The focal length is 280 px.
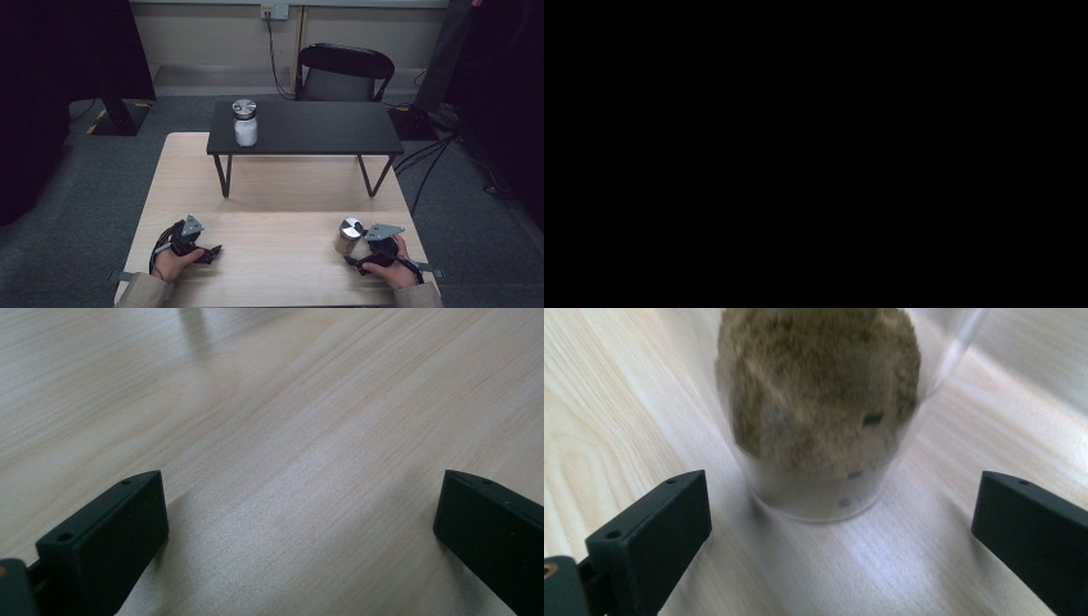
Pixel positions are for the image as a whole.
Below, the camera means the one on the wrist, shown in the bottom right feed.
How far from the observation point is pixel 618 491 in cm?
5.9

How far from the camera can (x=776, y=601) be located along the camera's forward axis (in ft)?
0.17

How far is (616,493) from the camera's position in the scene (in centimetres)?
5.9
